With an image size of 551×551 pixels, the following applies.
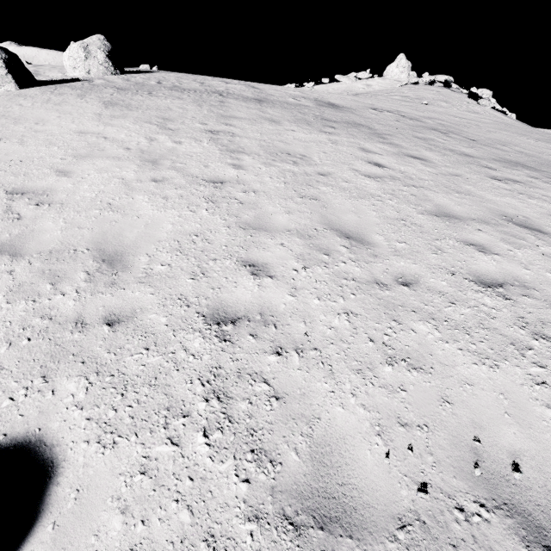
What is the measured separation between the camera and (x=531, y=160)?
10609 millimetres

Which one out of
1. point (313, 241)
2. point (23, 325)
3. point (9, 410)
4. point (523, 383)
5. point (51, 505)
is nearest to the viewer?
point (51, 505)

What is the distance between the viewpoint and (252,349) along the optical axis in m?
3.27

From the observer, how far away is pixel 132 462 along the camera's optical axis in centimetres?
242

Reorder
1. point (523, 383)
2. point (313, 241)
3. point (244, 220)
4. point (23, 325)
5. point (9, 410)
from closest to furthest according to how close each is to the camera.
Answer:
1. point (9, 410)
2. point (523, 383)
3. point (23, 325)
4. point (313, 241)
5. point (244, 220)

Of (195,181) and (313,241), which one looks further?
(195,181)

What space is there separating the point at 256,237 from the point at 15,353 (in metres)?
3.58

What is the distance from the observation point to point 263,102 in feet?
45.8

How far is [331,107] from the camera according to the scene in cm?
1466

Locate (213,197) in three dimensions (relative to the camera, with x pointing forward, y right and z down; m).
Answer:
(6.02, -1.35, -1.70)

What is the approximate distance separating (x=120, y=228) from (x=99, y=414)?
11.2ft

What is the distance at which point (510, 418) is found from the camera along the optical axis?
280 cm

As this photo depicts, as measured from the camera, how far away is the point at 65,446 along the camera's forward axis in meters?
2.49

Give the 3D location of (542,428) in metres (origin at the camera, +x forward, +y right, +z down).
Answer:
(2.74, 2.66, 1.52)

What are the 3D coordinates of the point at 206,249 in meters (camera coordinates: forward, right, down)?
(4.66, -1.17, -0.44)

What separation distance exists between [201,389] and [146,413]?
1.81ft

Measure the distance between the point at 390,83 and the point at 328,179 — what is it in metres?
34.8

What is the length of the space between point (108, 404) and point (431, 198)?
7.38m

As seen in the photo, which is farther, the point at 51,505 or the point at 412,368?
the point at 412,368

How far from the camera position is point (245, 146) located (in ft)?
28.3

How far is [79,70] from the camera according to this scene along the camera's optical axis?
1717 centimetres

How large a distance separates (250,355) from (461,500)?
7.44 feet
